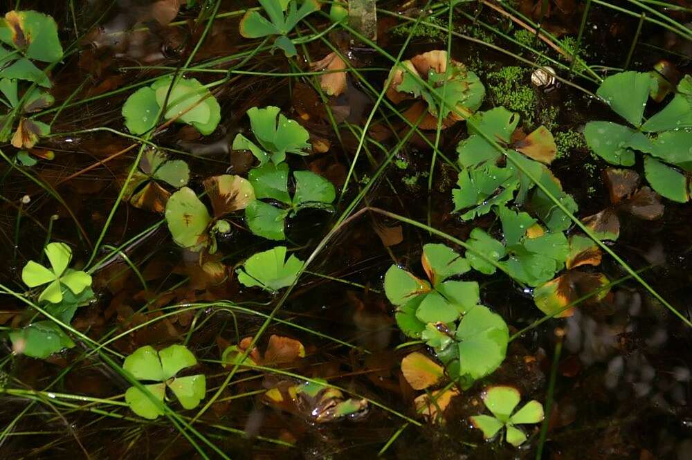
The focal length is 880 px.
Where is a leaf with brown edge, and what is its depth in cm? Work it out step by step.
Pixel: (569, 292)
Edge pixels: (535, 303), (607, 279)
Size in pixels = sqrt((607 - 535)^2 + (303 - 279)^2) = 76 px
Actual size ≈ 2.9 cm
Distance from the camera = focal length * actual size / size in pixels = 880 * 2.9 / 76 = 33.6 cm
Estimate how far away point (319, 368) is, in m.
0.333
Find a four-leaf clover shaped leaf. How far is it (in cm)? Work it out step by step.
Pixel: (279, 194)
Edge pixels: (245, 214), (326, 179)
Size in pixels = sqrt((326 - 245)^2 + (214 - 179)^2) = 88 px
Actual size ≈ 3.5 cm
Distance from the camera = focal length * actual size / size in pixels = 880 * 3.5 / 88 = 35.0 cm
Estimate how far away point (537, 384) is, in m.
0.327
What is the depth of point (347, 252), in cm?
35.5
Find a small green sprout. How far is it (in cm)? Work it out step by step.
Pixel: (162, 379)
Edge pixels: (127, 389), (204, 376)
Size in pixels = sqrt((204 - 127)^2 + (389 - 376)^2) = 78 px
Actual size ≈ 2.9 cm
Distance from the camera = focal length * actual size / size in pixels = 880 * 2.9 / 78 = 32.7 cm
